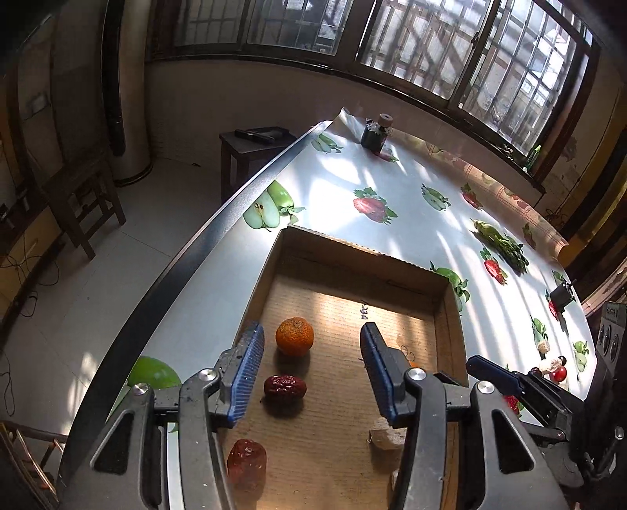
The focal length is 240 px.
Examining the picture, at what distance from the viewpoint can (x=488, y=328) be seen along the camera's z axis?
0.861 ft

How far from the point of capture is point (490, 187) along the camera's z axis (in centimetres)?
51.3

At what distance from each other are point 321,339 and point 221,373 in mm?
135

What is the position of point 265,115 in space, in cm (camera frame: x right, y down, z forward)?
(-25.7, -81.5, 112.1)

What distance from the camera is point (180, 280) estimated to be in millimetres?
197

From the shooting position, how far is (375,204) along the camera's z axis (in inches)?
14.37

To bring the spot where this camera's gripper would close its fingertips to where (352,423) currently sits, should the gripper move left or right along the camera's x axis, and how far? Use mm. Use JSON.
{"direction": "right", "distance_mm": 33}

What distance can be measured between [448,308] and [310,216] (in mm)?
205

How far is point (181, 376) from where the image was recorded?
152mm

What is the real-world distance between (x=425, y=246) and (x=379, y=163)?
0.24m

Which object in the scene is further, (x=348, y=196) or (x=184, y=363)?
(x=348, y=196)

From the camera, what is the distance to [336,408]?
170mm

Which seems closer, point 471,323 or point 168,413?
point 168,413

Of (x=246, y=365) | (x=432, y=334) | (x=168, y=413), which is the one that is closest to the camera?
(x=168, y=413)

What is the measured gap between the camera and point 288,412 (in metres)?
0.16

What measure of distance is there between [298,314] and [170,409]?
0.16 meters

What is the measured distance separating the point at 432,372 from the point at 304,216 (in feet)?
0.79

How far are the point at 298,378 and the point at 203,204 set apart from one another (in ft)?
4.53

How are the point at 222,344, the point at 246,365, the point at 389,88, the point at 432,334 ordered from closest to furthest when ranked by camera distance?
the point at 246,365, the point at 222,344, the point at 432,334, the point at 389,88

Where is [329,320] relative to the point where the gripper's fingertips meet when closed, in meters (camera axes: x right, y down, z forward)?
(0.016, 0.018, 0.090)

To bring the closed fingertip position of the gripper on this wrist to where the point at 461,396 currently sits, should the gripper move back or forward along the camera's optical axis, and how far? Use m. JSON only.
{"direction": "back", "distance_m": 0.067}

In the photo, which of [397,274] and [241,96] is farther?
[241,96]

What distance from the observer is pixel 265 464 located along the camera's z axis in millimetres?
120

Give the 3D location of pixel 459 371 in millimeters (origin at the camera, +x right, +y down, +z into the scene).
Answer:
(142, 104, 185)

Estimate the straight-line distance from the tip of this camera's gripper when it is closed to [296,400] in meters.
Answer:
0.08

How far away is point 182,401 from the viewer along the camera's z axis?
0.200ft

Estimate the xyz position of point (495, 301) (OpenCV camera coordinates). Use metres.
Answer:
(0.291, 0.059, 0.300)
